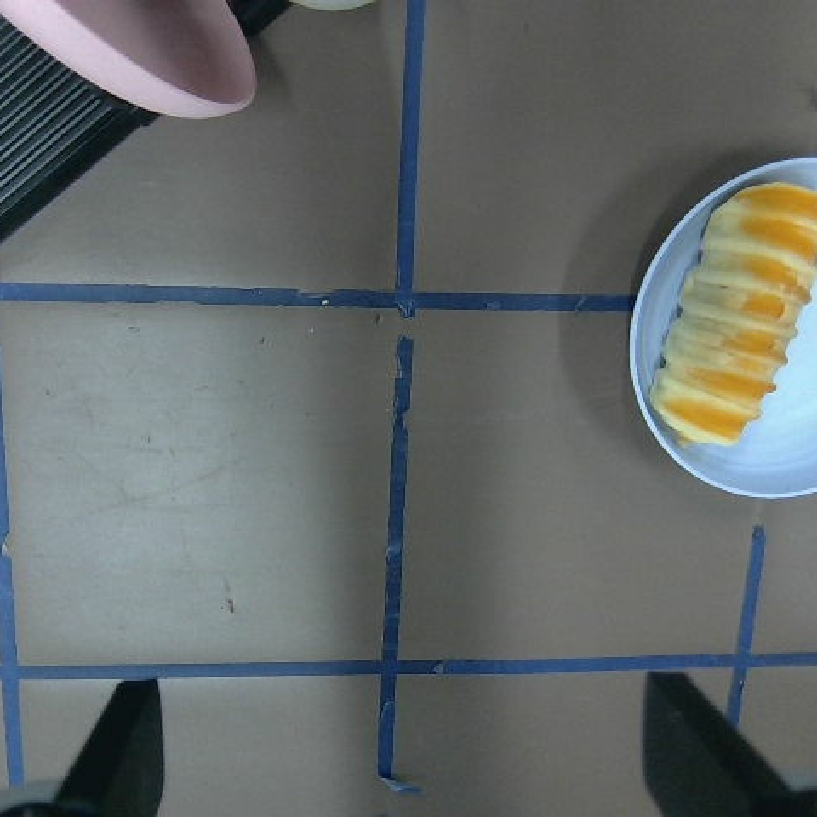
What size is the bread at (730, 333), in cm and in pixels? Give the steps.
Real size ≈ 15.3 cm
Opposite edges: (688, 443), (788, 184)
Size in pixels = sqrt((788 - 688)^2 + (443 - 184)^2) = 278 px
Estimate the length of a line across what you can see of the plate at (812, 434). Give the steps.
Real size ≈ 19.4 cm
Opposite edges: (752, 171), (752, 496)
Size in pixels = 496 - 171 = 325 px
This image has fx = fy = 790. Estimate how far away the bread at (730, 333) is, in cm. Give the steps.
Distance = focal length * real size / size in pixels = 790 * 15.3 / 278 = 43.5 cm
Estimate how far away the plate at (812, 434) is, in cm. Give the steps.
Distance = focal length * real size / size in pixels = 790 * 19.4 / 325 = 47.2 cm
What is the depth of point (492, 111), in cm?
45.0
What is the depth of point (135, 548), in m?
0.490
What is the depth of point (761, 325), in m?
0.436
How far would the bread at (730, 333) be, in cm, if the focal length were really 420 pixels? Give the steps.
Distance = focal length * real size / size in pixels = 420 * 15.3 / 278 = 23.1 cm
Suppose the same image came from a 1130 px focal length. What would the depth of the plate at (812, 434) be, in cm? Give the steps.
Distance = focal length * real size / size in pixels = 1130 * 19.4 / 325 = 67.5 cm
